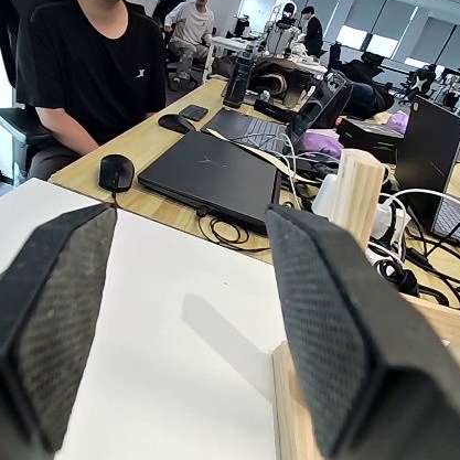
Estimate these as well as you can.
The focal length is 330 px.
Give me the width of the mouse seen at 117,172, please. Report lengths in mm. Leave out the unit.
57
How far is the mouse seen at 117,172 from the laptop seen at 222,168? Report lengths in mm. Leave out the unit.
239
Compare the depth of the mouse seen at 117,172 and the laptop seen at 222,168; which is closer to the camera?
mouse
